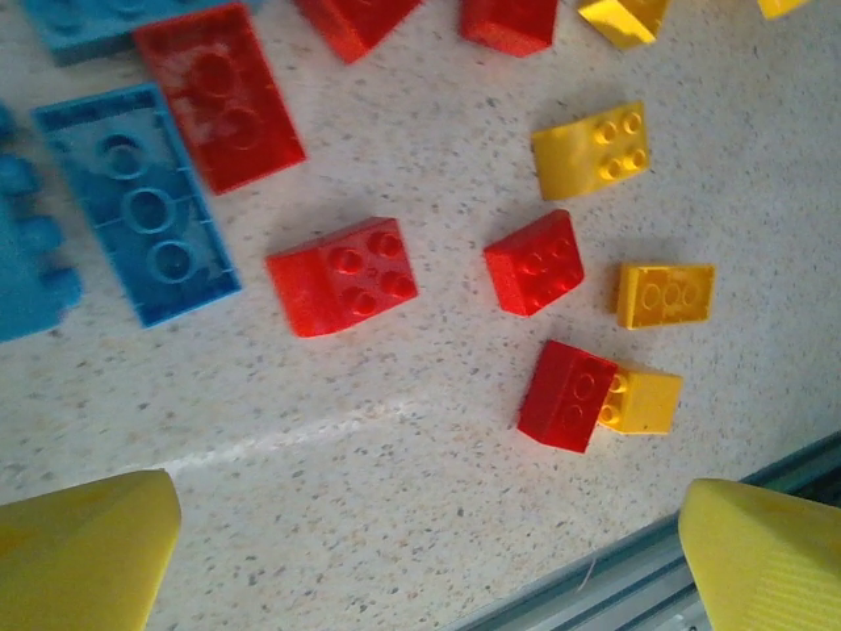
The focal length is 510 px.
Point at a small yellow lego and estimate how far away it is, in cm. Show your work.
Location: (582, 157)
Opposite edges: (537, 170), (645, 136)
Apparent size = √((645 − 537)² + (170 − 136)²) = 113 px
Actual size ≈ 5.4 cm
Distance from the camera = focal length × actual size / apparent size = 510 × 5.4 / 113 = 24.4 cm
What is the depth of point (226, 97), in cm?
15.2
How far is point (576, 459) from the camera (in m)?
0.286
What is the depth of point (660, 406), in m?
0.262
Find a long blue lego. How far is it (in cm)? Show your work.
Location: (114, 141)
Opposite edges: (93, 96), (185, 311)
Apparent size = √((185 − 93)² + (311 − 96)²) = 234 px
Actual size ≈ 6.3 cm
Distance from the camera = focal length × actual size / apparent size = 510 × 6.3 / 234 = 13.7 cm
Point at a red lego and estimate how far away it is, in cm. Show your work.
Location: (205, 59)
Opposite edges: (174, 113), (270, 75)
Apparent size = √((270 − 174)² + (113 − 75)²) = 103 px
Actual size ≈ 3.1 cm
Distance from the camera = focal length × actual size / apparent size = 510 × 3.1 / 103 = 15.3 cm
